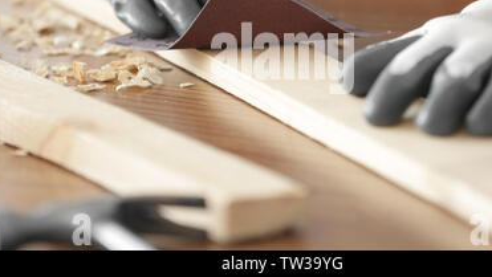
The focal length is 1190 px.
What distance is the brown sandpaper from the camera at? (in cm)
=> 90.6 cm
